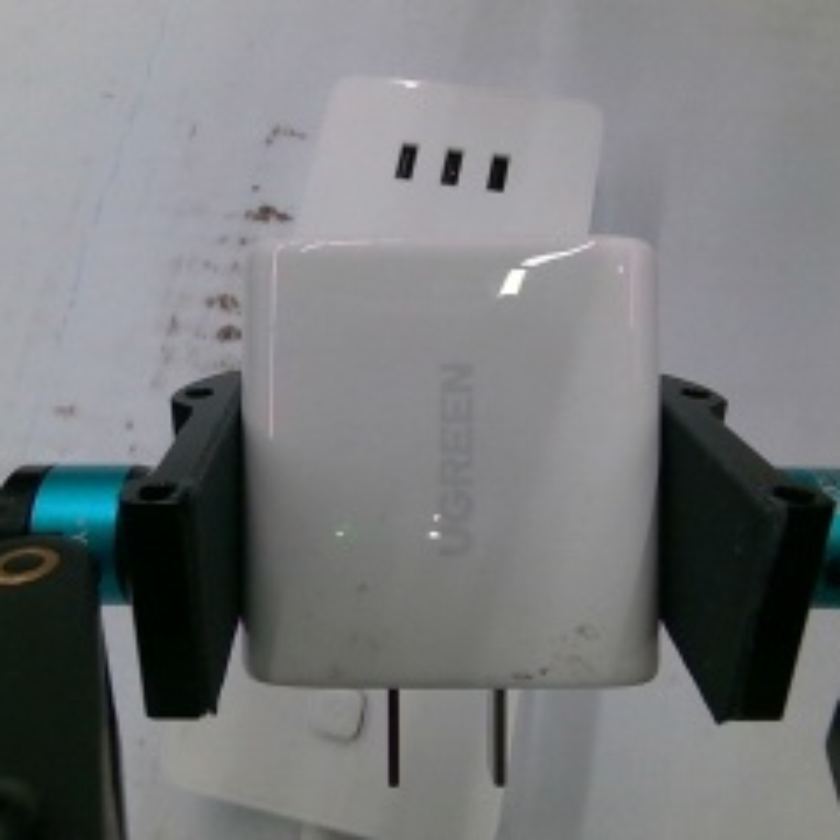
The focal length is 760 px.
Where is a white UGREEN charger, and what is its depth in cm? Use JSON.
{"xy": [449, 376], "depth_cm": 8.9}
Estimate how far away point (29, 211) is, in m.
0.274
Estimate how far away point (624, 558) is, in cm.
8.9
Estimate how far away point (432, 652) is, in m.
0.090
